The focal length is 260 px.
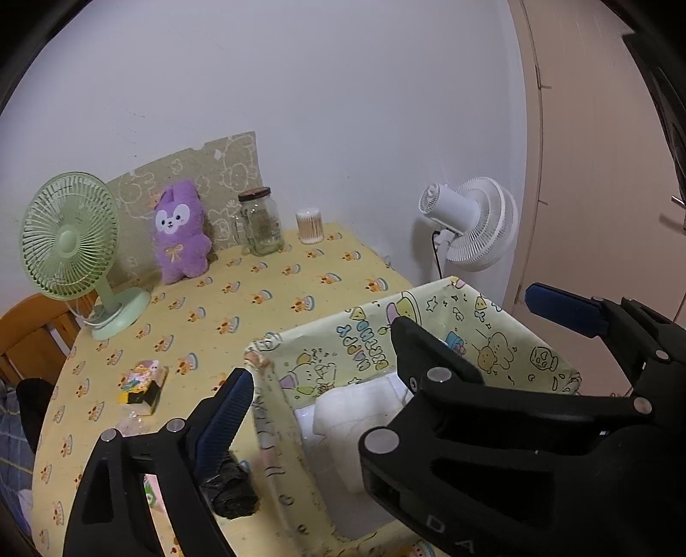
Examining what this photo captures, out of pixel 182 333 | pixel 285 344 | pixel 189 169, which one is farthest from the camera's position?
pixel 189 169

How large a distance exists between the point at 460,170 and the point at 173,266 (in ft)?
2.932

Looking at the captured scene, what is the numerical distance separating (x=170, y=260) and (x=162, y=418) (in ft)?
1.198

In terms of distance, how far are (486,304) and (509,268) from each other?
3.784 feet

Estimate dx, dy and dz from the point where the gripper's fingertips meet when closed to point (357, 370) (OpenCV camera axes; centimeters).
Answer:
(1.0, 2.7, 9.4)

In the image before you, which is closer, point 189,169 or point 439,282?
point 439,282

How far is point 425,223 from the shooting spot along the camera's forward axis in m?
0.826

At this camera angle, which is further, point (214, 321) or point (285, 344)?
point (214, 321)

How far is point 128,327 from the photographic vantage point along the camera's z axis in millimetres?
376

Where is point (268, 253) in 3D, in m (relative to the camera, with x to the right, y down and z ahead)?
(-0.169, -0.101, 0.552)

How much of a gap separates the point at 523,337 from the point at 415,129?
714 mm

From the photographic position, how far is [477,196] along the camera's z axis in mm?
638

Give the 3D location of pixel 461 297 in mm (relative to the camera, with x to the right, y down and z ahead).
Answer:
(103, -2, 220)

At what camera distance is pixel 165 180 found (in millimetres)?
467

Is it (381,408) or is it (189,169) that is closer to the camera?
(381,408)

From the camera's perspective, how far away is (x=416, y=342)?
0.300 ft

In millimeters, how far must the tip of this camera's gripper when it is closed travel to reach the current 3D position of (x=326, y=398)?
88

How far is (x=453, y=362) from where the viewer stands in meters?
0.075

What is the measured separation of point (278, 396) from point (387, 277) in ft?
0.960

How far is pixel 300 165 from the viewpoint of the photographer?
59.1cm

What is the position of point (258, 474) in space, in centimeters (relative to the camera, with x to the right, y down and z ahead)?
(-7.6, 15.2, 18.4)

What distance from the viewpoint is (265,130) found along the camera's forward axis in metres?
0.511

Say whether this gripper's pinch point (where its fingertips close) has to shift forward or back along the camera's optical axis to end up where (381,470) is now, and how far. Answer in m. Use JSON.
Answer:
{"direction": "back", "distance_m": 0.083}

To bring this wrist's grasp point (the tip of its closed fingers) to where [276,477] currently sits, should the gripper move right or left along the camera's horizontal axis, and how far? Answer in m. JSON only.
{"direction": "left", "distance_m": 0.032}

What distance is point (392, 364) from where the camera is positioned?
0.240m

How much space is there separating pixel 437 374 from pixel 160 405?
32.0 cm

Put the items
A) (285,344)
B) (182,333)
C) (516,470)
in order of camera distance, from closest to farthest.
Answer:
1. (516,470)
2. (285,344)
3. (182,333)
